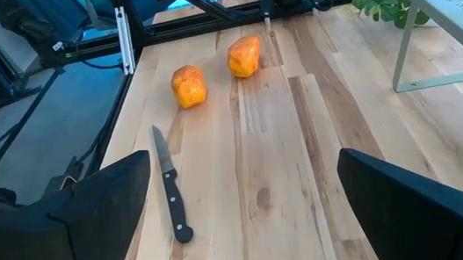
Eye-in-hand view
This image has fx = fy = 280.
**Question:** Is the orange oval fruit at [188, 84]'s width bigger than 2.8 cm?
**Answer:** yes

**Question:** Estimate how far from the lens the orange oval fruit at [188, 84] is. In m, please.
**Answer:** roughly 0.471 m

